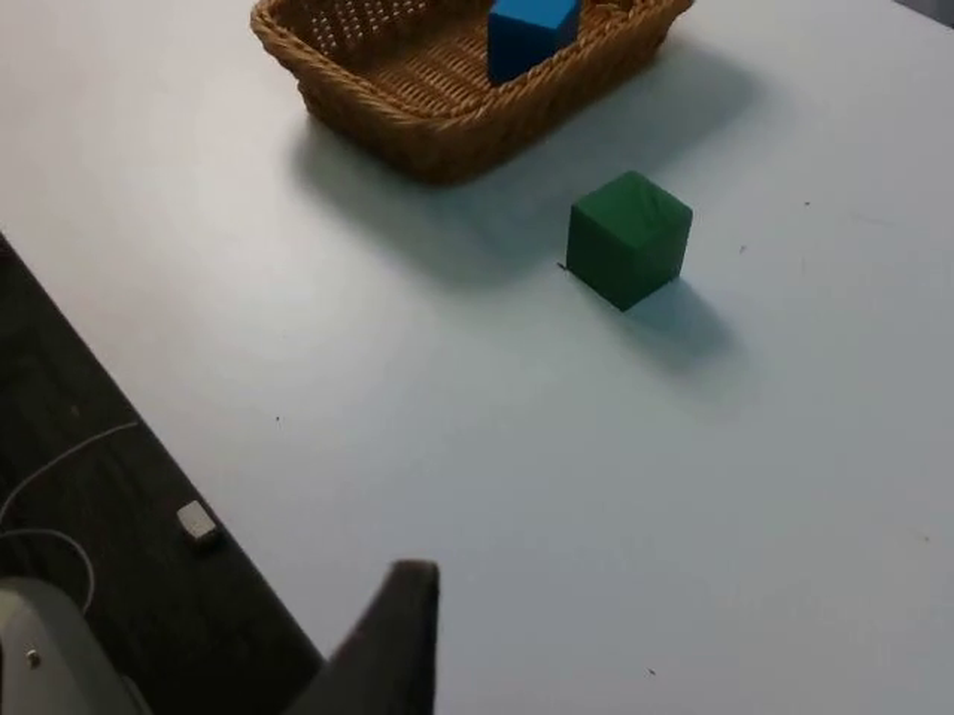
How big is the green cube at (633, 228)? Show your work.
True size ≈ 6.8 cm
Edge pixels: (590, 287), (662, 190)
Size in the image = √((662 − 590)² + (287 − 190)²) = 121 px
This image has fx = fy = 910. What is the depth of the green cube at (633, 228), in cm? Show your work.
Depth = focal length × true size ÷ size in the image = 910 × 6.8 ÷ 121 = 51.1 cm
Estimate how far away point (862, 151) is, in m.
0.632
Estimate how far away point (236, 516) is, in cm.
44.3
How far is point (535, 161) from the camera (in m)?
0.619
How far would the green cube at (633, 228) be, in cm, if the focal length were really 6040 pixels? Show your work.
Depth = focal length × true size ÷ size in the image = 6040 × 6.8 ÷ 121 = 339.4 cm
